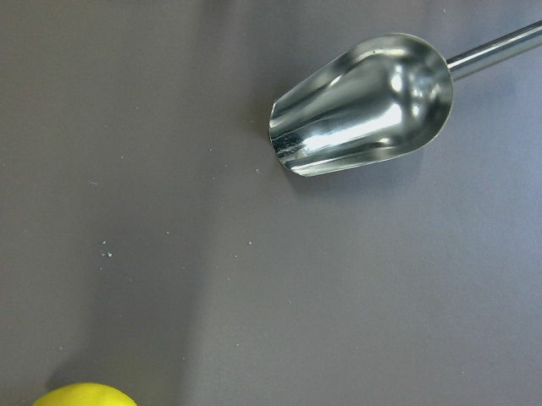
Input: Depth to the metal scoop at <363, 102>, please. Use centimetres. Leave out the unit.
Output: 31.7
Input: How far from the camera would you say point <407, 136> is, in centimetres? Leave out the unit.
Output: 31.5
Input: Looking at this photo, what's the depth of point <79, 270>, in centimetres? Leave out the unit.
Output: 32.6
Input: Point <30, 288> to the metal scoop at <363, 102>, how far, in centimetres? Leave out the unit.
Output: 31.4
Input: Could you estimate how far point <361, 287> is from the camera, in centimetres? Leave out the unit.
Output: 33.9
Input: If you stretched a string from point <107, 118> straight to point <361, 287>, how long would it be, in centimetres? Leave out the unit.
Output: 26.0
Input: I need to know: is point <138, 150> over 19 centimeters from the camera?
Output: yes
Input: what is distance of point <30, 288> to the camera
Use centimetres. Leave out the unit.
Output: 32.3
